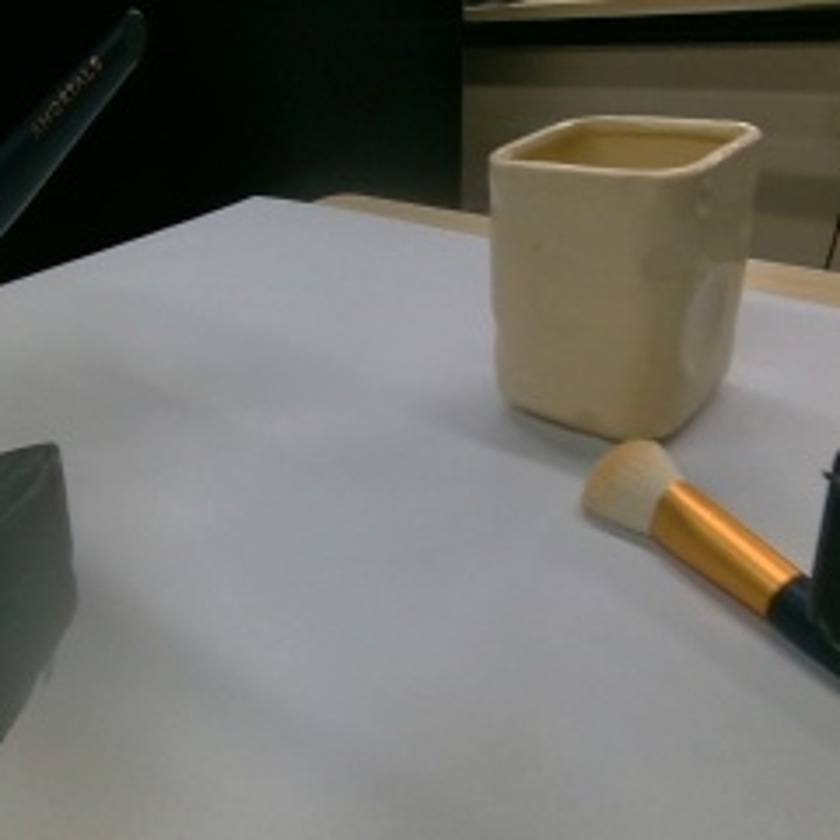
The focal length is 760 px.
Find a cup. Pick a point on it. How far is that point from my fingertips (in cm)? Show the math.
Where the fingertips would meet: pixel (429, 476), depth: about 11.2 cm
Cup: pixel (621, 190), depth: about 24.8 cm
Forward = object depth - fingertip depth = 24.8 - 11.2 = 13.6 cm
Right of the fingertips: about 7.4 cm
Down from the fingertips: about -8.4 cm
Straight-line distance = sqrt(forward^2 + right^2 + down^2) = sqrt(13.6^2 + 7.4^2 + (-8.4)^2) = 17.6 cm
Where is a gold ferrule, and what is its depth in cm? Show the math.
Pixel: (701, 533)
Edges: (659, 500), (774, 592)
Apparent size = sqrt((774 - 659)^2 + (592 - 500)^2) = 147 px
Actual size: about 4.3 cm
Distance from the camera = focal length * actual size / apparent size = 760 * 4.3 / 147 = 22.2 cm
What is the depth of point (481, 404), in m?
0.34
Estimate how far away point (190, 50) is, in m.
1.04
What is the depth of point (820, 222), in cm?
135.3
